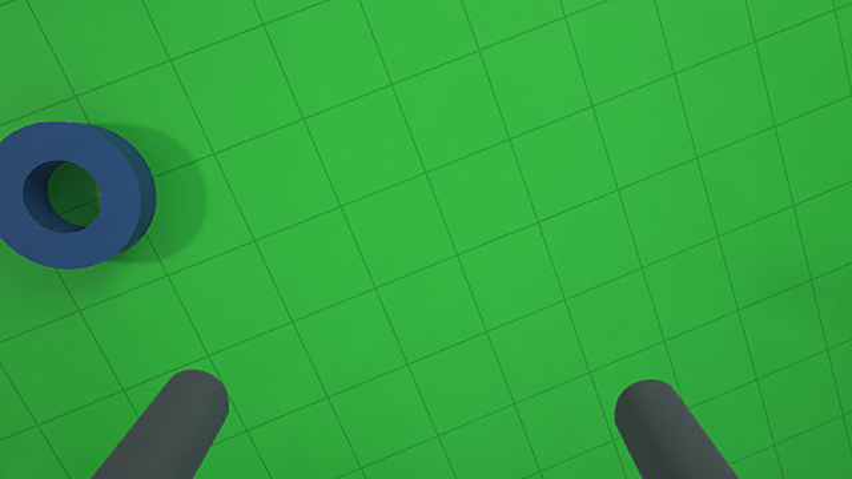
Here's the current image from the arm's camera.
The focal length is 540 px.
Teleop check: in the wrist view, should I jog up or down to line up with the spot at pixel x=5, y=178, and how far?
up by 2 cm
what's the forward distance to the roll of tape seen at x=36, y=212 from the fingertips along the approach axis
approx. 13 cm
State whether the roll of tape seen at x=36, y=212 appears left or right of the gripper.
left
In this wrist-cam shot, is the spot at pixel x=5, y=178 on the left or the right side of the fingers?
left
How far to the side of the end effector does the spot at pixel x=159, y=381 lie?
left by 14 cm
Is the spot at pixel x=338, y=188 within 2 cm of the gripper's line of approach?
no
